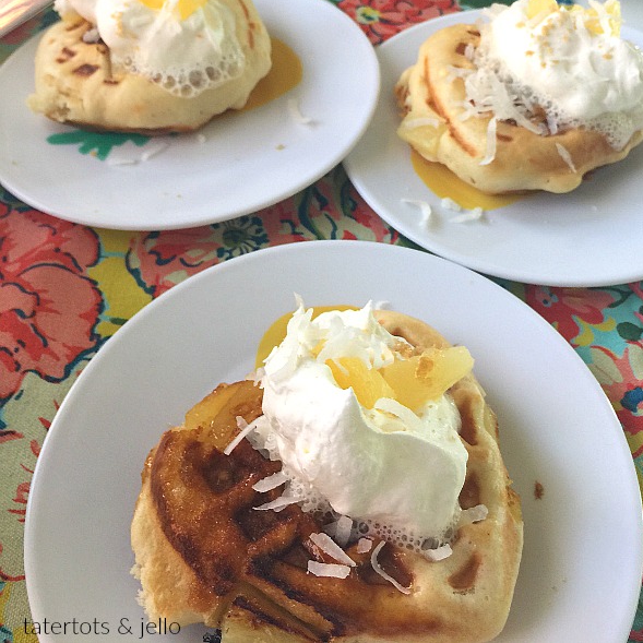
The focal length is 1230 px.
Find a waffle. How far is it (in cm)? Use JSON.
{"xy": [471, 133], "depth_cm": 54.1}
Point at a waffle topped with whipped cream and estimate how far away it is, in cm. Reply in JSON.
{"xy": [528, 96], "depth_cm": 55.1}
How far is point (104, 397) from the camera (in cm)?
45.5
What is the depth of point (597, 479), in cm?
44.4
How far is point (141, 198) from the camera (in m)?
0.53
